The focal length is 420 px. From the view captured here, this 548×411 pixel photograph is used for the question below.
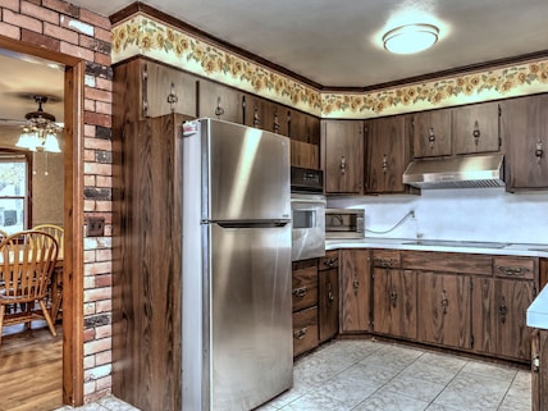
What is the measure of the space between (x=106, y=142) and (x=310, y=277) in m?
1.76

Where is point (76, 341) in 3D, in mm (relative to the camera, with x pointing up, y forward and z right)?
(-784, 2386, -1142)

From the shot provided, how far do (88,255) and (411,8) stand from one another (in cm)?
239

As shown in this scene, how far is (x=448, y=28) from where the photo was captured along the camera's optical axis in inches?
111

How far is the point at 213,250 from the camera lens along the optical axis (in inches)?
85.4

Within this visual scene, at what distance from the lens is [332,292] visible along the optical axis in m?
3.59

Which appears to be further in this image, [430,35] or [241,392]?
[430,35]

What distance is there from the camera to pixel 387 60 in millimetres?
3409

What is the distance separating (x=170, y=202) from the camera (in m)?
2.21

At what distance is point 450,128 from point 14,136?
5672 mm

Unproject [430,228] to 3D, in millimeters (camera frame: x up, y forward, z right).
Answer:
(-220, 4009, 1471)

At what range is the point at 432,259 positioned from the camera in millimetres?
3413

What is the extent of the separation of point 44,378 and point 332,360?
80.8 inches

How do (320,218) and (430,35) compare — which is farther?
(320,218)

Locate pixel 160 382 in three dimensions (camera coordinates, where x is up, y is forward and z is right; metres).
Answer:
(-0.94, 2.22, -0.61)

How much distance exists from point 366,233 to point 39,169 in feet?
15.9

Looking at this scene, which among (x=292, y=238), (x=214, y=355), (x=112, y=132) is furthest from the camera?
(x=292, y=238)

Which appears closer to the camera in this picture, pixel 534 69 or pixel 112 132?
pixel 112 132

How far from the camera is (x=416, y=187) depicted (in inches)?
155

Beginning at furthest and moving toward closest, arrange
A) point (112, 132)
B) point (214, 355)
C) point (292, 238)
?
point (292, 238) → point (112, 132) → point (214, 355)

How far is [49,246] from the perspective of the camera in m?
3.84

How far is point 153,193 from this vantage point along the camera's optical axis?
2294 mm

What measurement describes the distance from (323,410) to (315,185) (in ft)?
5.48
